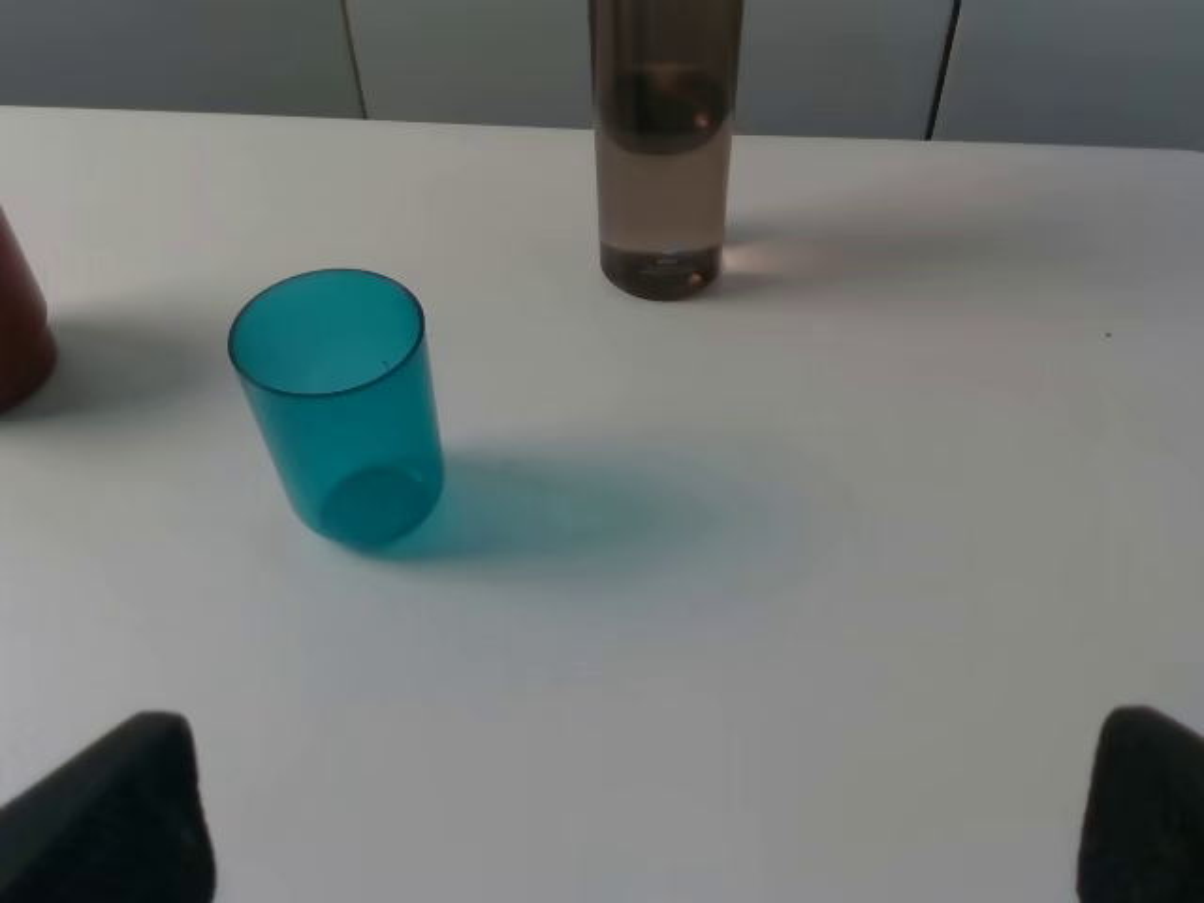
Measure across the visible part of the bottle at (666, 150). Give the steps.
Real size ≈ 6.0 cm
Opposite edges: (597, 150), (728, 150)
Apparent size = 728 − 597 = 131 px
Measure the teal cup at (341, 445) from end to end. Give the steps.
Real size ≈ 11.1 cm
Opposite edges: (318, 272), (356, 550)
Apparent size = √((356 − 318)² + (550 − 272)²) = 281 px
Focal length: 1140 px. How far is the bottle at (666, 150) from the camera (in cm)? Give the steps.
Distance from the camera = focal length × real size / apparent size = 1140 × 6.0 / 131 = 52.2 cm
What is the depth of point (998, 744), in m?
0.412
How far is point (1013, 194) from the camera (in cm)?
63.8
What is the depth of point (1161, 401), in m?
0.530
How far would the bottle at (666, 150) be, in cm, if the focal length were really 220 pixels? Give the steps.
Distance from the camera = focal length × real size / apparent size = 220 × 6.0 / 131 = 10.1 cm
